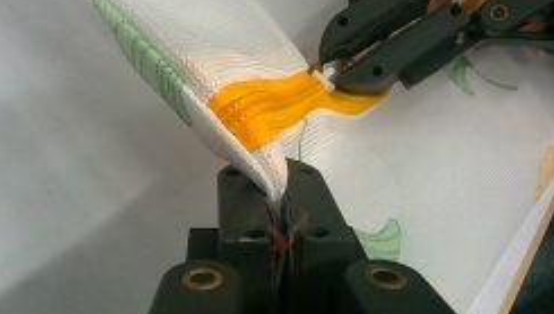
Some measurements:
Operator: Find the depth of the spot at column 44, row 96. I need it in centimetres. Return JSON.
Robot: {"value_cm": 13.2}
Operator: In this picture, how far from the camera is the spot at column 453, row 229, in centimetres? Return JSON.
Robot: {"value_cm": 20.0}
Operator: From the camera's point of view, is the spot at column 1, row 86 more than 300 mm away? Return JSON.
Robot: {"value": false}
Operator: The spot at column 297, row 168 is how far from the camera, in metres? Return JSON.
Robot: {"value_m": 0.117}
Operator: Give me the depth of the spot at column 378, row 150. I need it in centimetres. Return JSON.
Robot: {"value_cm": 19.9}
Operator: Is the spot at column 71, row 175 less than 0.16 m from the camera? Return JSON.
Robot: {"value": true}
